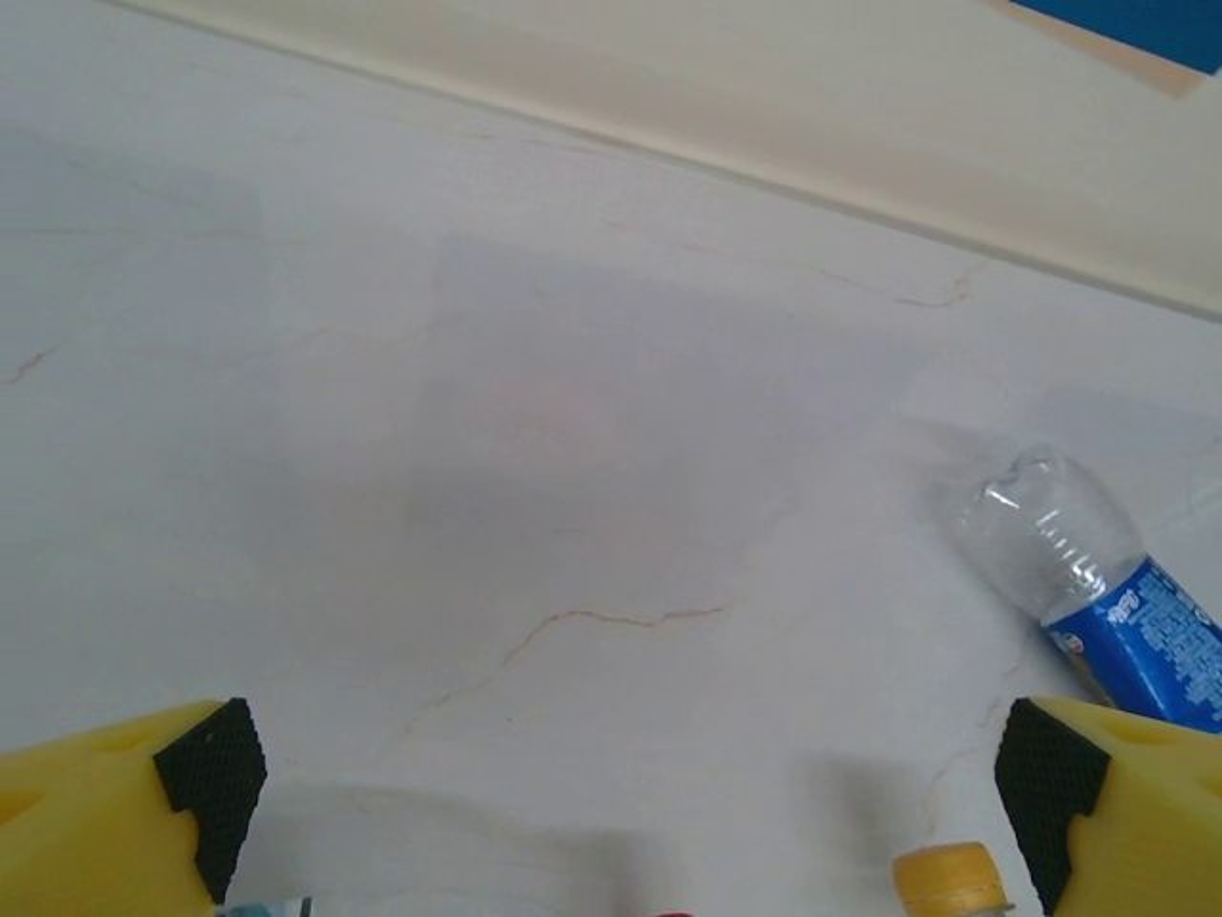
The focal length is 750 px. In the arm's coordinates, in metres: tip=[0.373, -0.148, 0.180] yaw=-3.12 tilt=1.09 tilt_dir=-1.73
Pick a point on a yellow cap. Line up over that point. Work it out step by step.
Yellow cap: pixel (949, 881)
Spot straight below the gripper: (452, 879)
Offset right in the image: about 0.138 m
Offset up in the image: about -0.002 m
Image right, in the arm's axes = (cos(yaw), sin(yaw)) = (cos(-3.12), sin(-3.12)) = (-1.000, -0.022)
Image up, in the arm's axes = (-sin(yaw), cos(yaw)) = (0.022, -1.000)
Move = offset right * image right + offset up * image up = 0.138 * (-1.000, -0.022) + (-0.002) * (0.022, -1.000) = (-0.138, -0.001) m
Target = tip + move = (0.373, -0.148) + (-0.138, -0.001) = (0.235, -0.149) m
Length of the move = sqrt((-0.138)^2 + (-0.001)^2) = 0.138 m
Lined up before the move (within 0.02 m)? 0.138 >= 0.02, so no
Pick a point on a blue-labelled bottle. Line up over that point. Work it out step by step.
Blue-labelled bottle: pixel (1106, 598)
Spot straight below the gripper: (452, 879)
Offset right in the image: about 0.233 m
Offset up in the image: about 0.095 m
Image right, in the arm's axes = (cos(yaw), sin(yaw)) = (cos(-3.12), sin(-3.12)) = (-1.000, -0.022)
Image up, in the arm's axes = (-sin(yaw), cos(yaw)) = (0.022, -1.000)
Move = offset right * image right + offset up * image up = 0.233 * (-1.000, -0.022) + 0.095 * (0.022, -1.000) = (-0.231, -0.100) m
Target = tip + move = (0.373, -0.148) + (-0.231, -0.100) = (0.142, -0.248) m
Length of the move = sqrt((-0.231)^2 + (-0.100)^2) = 0.252 m
Lined up before the move (within 0.02 m)? 0.252 >= 0.02, so no
